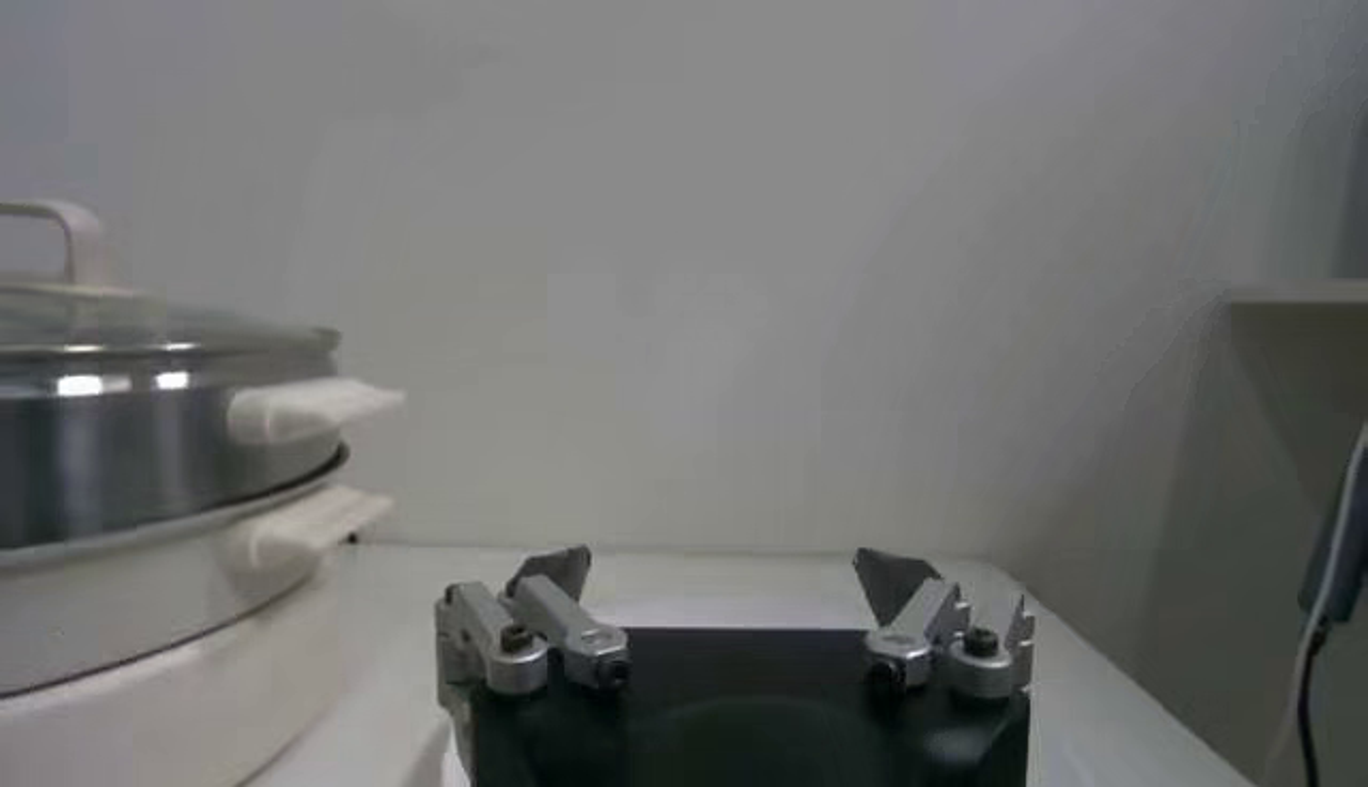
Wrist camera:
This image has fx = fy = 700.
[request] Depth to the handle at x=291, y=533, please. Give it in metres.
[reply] 0.320
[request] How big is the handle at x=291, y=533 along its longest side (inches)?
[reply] 3.3
